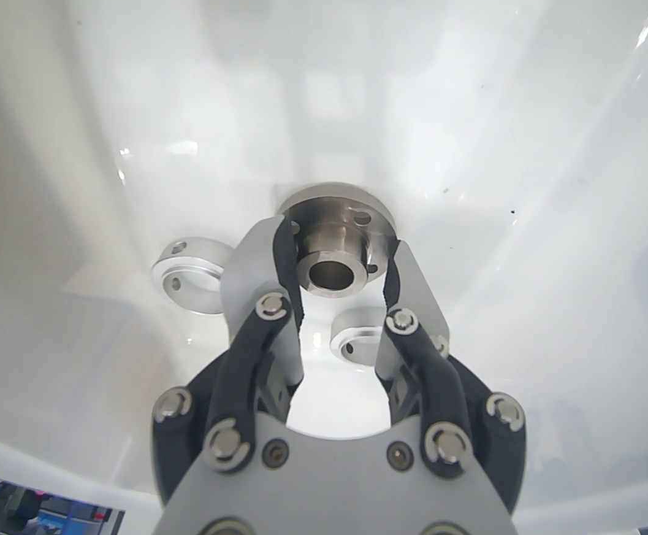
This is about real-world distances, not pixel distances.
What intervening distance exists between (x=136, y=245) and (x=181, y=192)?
0.163ft

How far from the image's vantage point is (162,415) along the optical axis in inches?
2.87

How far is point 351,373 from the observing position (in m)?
0.228

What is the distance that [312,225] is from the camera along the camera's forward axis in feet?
0.392

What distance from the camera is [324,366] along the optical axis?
224 mm

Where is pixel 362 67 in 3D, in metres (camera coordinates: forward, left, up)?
(0.084, -0.012, 0.061)

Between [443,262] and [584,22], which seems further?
[443,262]

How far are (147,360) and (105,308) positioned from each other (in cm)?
4.4

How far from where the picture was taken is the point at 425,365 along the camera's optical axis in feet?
0.248

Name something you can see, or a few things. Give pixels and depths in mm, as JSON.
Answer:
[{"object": "pale tray", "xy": [384, 73], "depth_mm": 85}, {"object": "metal hub", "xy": [336, 201], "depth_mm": 114}]

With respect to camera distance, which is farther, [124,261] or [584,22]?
[124,261]

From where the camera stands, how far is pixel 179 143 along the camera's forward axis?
10.8 centimetres

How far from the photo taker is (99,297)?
6.78 inches

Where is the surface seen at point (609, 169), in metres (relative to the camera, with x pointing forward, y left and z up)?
(0.098, -0.107, 0.036)

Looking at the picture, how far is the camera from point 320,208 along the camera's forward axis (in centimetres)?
11.6

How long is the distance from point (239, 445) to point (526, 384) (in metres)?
0.224

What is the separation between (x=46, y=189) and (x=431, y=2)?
0.167 meters

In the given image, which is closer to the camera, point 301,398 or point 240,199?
point 240,199
